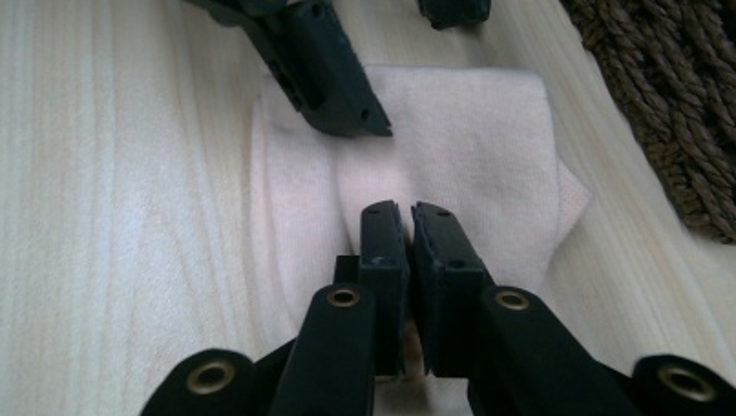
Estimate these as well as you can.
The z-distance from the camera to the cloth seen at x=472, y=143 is 9.9 centimetres.
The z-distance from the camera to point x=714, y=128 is 11.8 centimetres.
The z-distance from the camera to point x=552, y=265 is 12.4 centimetres.
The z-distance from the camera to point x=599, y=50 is 15.0 centimetres.
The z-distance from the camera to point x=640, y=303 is 12.3 centimetres.
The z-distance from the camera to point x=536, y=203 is 9.7 centimetres.
